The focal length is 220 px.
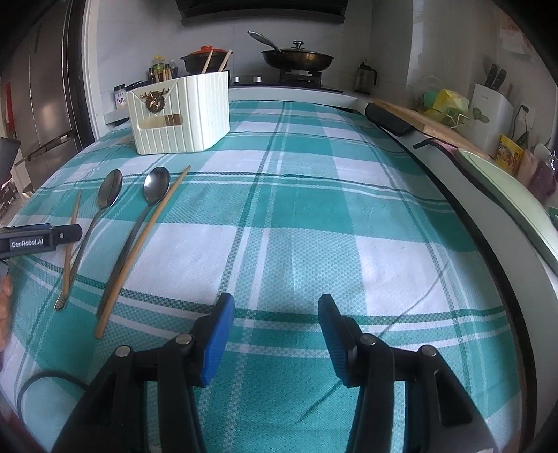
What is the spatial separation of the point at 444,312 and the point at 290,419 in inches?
5.30

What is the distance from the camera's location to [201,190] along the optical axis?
0.735ft

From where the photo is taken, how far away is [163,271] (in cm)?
14.6

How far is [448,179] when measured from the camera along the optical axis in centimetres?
22.9

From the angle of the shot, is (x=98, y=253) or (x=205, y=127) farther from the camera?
(x=205, y=127)

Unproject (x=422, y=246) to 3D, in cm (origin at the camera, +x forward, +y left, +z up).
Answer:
(17.0, -14.1, -0.6)

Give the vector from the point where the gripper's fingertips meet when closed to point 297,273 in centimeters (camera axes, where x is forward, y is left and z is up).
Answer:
(2.1, -1.5, 1.3)

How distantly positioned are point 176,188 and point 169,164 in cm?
8.2

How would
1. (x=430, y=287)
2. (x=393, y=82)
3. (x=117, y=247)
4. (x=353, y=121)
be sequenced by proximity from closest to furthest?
1. (x=430, y=287)
2. (x=117, y=247)
3. (x=353, y=121)
4. (x=393, y=82)

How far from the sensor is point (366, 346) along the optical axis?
66 mm

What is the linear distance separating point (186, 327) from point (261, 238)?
0.295ft

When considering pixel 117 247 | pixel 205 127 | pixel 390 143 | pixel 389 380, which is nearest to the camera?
pixel 389 380

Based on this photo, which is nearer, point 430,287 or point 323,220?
point 430,287

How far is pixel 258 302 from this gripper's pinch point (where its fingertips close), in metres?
0.013

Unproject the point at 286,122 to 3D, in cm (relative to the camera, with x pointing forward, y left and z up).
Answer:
(43.1, -2.6, 26.7)

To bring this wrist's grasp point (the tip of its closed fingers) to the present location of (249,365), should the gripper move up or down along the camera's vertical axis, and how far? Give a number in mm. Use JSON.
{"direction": "down", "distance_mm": 33}

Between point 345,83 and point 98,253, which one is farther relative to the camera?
point 345,83

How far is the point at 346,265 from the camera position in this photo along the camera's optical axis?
0.155 m

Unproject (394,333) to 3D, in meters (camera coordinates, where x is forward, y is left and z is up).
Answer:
(0.115, -0.078, -0.061)

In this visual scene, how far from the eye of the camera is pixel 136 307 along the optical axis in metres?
0.122

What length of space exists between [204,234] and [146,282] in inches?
2.50

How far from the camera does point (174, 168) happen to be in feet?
0.865

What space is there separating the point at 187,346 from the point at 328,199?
192 millimetres

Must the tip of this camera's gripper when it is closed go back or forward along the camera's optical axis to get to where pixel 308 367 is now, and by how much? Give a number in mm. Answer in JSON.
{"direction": "back", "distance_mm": 26}

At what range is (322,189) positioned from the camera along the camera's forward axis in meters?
0.229

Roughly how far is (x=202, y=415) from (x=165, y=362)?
5.6 centimetres

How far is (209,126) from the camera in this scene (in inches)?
11.42
